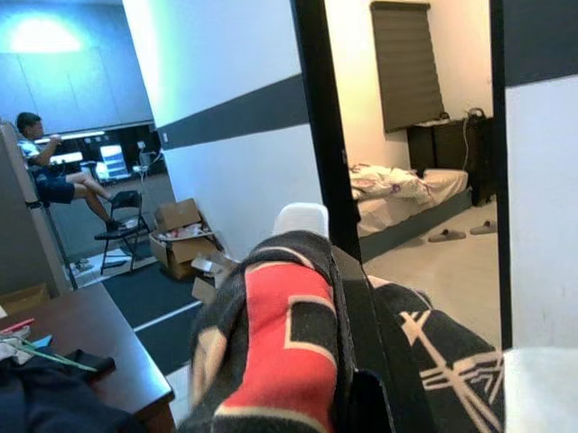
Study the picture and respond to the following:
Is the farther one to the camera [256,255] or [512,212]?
[512,212]

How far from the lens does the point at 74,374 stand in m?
0.571

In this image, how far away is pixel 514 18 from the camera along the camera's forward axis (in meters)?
0.845

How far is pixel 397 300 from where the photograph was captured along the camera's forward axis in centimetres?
11.5

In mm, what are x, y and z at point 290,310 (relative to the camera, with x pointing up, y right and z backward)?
(-20, 0, -75)

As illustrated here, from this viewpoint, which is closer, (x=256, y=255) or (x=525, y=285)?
(x=256, y=255)

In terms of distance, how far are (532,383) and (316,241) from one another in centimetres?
83.2

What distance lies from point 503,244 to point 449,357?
1076mm

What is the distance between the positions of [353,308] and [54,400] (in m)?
0.544

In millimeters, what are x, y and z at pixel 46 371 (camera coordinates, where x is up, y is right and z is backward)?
(-228, -344, -519)

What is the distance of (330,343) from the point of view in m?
0.068

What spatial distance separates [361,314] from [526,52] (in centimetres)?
101.2

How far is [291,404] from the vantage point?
61 mm

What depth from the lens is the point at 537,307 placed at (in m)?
1.003

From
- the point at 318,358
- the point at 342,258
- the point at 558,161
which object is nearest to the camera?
the point at 318,358

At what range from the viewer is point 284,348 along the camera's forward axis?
68 millimetres

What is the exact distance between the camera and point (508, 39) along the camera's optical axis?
0.864m

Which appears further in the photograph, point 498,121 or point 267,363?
point 498,121

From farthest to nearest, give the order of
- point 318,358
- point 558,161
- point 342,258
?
point 558,161, point 342,258, point 318,358

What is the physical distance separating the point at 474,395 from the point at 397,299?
34 millimetres

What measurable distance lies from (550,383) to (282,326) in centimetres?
87.1

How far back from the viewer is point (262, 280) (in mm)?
85

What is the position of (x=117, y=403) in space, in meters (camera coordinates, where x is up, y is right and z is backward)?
(-0.281, -0.249, -0.532)
